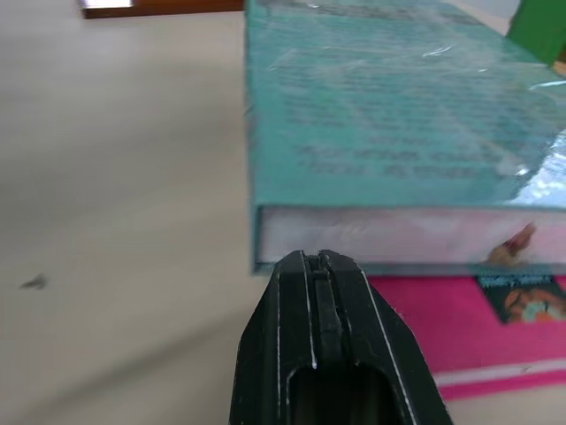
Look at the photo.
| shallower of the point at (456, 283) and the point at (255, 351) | the point at (255, 351) |
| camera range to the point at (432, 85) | 14.5 centimeters |
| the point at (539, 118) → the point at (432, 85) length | 4.2 centimeters |
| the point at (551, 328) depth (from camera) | 11.5 centimeters |
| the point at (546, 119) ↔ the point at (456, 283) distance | 7.5 centimeters |
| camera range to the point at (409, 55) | 16.3 centimeters |
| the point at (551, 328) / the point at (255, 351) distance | 10.9 centimeters |
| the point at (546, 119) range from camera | 13.2 centimeters |
